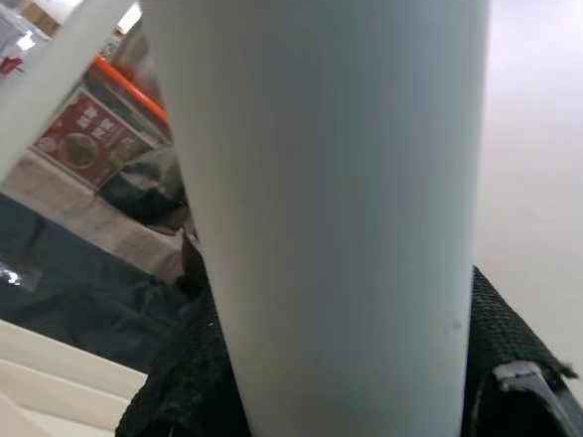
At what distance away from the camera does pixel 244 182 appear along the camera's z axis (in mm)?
61

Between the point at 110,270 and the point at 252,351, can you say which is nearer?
the point at 252,351

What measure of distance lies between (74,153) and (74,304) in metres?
0.597

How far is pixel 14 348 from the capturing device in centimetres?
36.9

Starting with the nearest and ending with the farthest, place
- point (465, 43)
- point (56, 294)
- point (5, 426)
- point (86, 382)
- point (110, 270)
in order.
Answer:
point (465, 43), point (5, 426), point (86, 382), point (56, 294), point (110, 270)

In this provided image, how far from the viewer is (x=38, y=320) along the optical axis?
47.2 cm

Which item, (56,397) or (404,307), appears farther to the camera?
(56,397)

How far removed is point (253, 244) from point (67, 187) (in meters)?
1.096

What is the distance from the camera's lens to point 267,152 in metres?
0.058

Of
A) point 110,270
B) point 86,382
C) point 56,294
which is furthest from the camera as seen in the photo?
point 110,270

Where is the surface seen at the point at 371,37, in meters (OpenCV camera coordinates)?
(0.010, -0.022, 0.050)

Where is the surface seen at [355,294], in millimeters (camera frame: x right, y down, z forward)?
(10, 12, 62)

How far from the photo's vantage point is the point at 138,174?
1076 millimetres

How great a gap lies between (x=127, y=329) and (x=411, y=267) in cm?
60.8

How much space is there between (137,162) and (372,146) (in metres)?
1.104

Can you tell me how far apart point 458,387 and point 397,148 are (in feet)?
0.128

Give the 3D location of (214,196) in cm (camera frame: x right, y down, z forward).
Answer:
(-1.2, -0.3, 6.5)

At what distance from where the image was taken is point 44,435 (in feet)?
1.064

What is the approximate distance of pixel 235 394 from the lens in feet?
0.205

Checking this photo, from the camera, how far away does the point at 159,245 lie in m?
1.134

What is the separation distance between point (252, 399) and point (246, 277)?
0.019m

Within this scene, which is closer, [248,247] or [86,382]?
[248,247]

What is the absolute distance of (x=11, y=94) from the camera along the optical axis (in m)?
0.381
